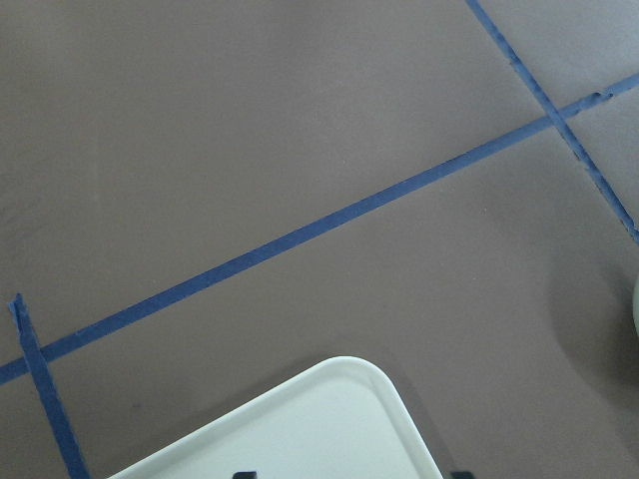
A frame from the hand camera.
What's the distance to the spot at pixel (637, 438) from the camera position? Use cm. 30.1 centimetres
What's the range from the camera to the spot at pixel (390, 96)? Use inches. 13.9 inches
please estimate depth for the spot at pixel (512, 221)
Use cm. 33.5 centimetres
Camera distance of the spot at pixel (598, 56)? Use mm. 390 millimetres
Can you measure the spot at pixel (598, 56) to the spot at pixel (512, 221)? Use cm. 18.0 centimetres
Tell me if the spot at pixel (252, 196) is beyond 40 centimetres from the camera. no
